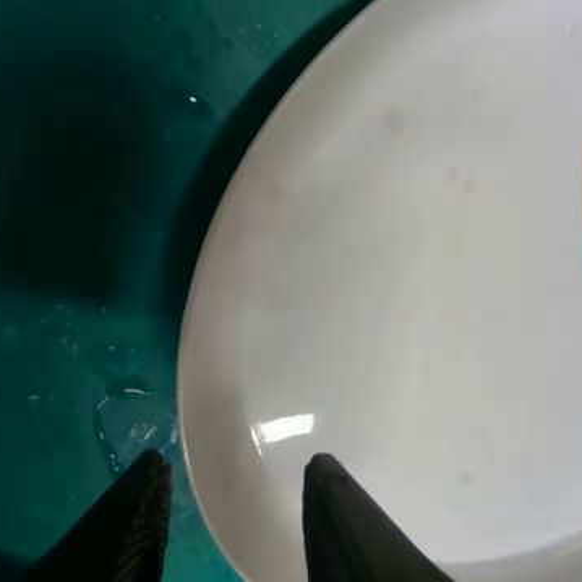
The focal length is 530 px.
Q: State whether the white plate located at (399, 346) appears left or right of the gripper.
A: right
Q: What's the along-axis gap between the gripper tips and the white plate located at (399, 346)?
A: 1.6 inches
